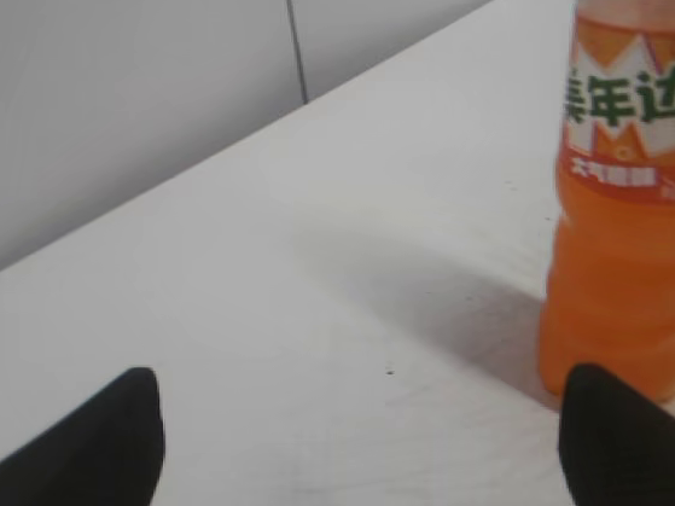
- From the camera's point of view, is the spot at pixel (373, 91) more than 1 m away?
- no
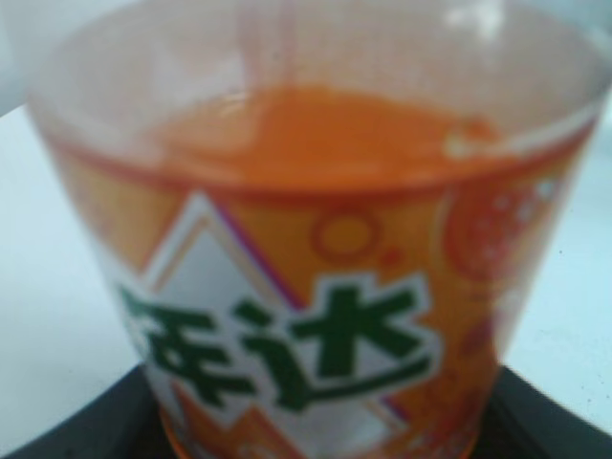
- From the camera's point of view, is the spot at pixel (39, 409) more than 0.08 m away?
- yes
